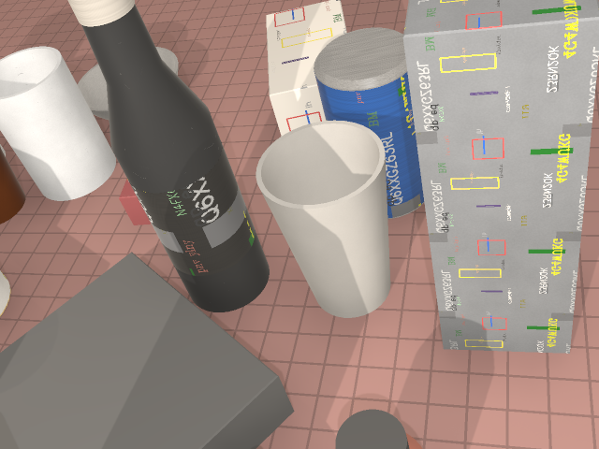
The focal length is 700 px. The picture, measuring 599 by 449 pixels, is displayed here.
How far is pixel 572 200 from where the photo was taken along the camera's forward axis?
12.36 inches

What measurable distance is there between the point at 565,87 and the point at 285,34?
323 mm

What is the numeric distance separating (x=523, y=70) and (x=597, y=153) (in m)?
0.267

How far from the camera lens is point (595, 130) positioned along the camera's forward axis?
0.521m

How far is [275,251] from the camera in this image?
507 mm

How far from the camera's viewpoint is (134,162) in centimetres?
38.4

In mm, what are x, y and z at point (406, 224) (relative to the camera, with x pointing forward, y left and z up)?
(497, -76, 0)

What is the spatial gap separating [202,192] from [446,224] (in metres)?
0.145

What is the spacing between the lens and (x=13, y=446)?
39.0cm

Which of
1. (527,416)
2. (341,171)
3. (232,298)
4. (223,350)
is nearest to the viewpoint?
(527,416)

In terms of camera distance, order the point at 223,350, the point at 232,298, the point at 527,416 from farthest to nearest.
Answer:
1. the point at 232,298
2. the point at 223,350
3. the point at 527,416

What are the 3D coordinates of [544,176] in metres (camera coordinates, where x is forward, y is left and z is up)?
(0.307, -0.108, 0.021)

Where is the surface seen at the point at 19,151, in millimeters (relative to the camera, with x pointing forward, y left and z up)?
(570, 229, 60)

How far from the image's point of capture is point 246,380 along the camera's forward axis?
387mm

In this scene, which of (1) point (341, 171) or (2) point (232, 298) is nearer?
(1) point (341, 171)

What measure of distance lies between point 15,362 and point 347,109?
0.260 meters

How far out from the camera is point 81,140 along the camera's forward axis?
57.7cm

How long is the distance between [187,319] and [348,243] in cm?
11.3

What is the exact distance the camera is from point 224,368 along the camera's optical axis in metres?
0.396

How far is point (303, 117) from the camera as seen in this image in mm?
518

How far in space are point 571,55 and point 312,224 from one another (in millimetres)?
163

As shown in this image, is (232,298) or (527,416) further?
(232,298)

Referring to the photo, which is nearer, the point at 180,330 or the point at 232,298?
the point at 180,330
